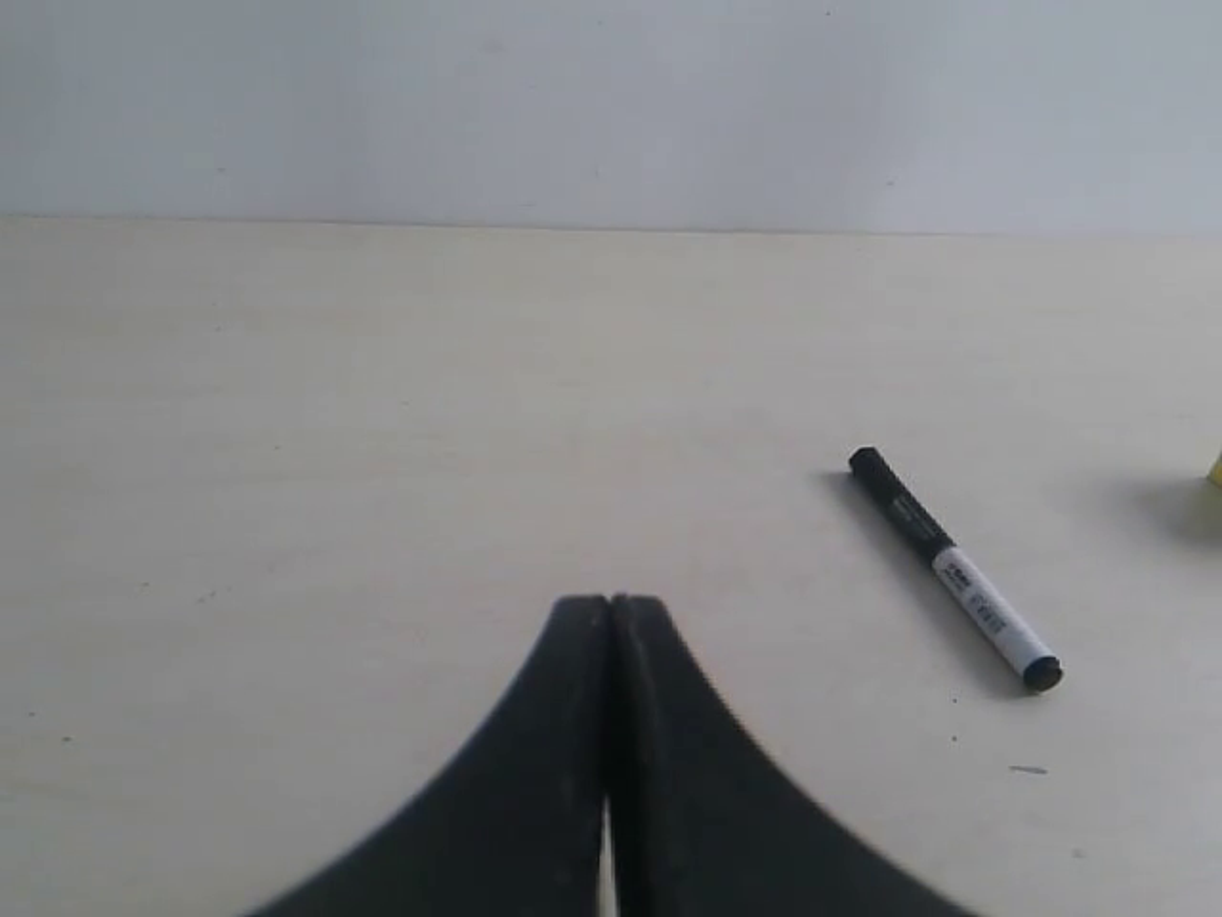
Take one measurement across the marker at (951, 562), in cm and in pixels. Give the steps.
Actual span ≈ 14.2 cm
Edge pixels: (859, 452), (1053, 685)
Span in pixels = √((1053 - 859)² + (685 - 452)²) = 303 px
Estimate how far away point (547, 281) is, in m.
0.620
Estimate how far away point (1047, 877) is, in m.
0.302
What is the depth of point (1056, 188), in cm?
78.7
